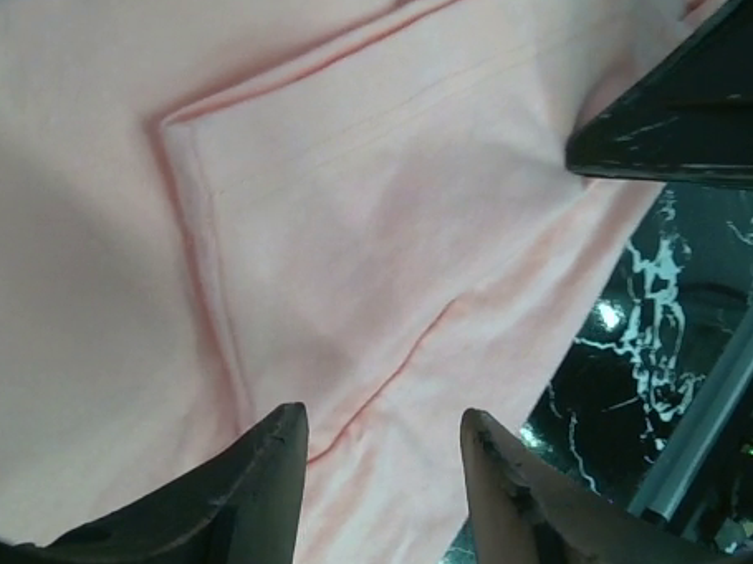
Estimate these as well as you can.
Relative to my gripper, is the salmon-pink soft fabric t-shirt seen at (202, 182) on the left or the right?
Left.

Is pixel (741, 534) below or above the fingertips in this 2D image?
Below.

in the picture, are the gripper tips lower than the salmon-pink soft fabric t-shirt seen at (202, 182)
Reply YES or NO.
YES.

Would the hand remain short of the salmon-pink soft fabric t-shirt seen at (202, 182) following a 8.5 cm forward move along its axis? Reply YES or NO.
NO.

